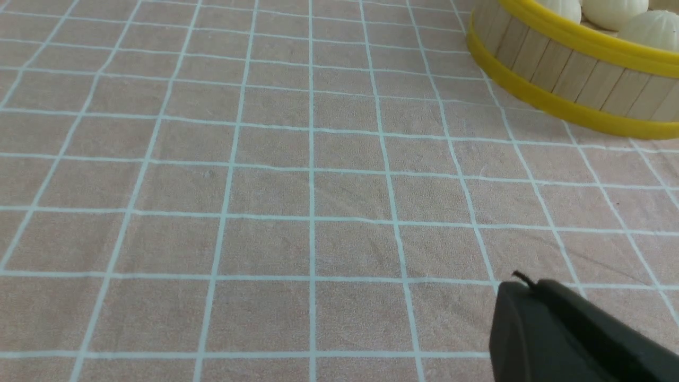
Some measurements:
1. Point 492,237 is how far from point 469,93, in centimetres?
14.5 cm.
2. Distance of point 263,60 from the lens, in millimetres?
371 mm.
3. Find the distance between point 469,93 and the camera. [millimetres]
374 mm.
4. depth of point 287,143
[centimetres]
30.8 cm.
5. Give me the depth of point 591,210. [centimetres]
29.9 cm.
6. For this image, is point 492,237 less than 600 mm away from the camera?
Yes.
